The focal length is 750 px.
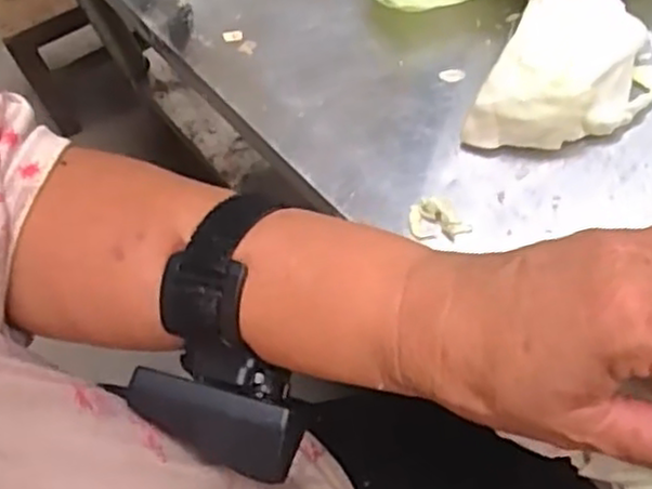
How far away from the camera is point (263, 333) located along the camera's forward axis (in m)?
0.29

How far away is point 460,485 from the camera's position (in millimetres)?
610

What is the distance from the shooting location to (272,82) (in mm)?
392

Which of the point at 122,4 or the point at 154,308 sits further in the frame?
the point at 122,4

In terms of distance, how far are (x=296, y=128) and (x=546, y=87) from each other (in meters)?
0.12

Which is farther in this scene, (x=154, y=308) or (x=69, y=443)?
(x=154, y=308)

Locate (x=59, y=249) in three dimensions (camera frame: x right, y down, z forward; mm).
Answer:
(-108, 1, 310)

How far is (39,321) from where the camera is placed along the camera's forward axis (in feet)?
1.08

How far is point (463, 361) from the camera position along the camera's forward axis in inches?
10.26

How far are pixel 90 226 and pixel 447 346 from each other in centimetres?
15.2

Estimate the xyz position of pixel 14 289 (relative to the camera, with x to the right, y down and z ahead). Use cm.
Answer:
(-12.8, 1.7, 32.0)

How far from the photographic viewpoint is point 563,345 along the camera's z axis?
0.786 feet

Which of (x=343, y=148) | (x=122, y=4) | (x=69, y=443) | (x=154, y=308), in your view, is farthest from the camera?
(x=122, y=4)

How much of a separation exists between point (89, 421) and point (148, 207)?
0.279 feet

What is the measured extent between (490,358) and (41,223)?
188mm

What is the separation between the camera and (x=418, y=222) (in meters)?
0.34

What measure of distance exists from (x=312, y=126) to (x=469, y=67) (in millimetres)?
88

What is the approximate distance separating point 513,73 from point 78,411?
0.23 m

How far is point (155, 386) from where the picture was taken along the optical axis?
1.044 ft

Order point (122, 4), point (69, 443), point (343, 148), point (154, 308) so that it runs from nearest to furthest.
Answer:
point (69, 443), point (154, 308), point (343, 148), point (122, 4)

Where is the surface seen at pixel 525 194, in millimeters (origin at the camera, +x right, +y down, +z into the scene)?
(93, -24, 345)

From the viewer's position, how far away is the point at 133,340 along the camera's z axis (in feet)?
1.06

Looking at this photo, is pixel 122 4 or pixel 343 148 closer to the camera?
pixel 343 148
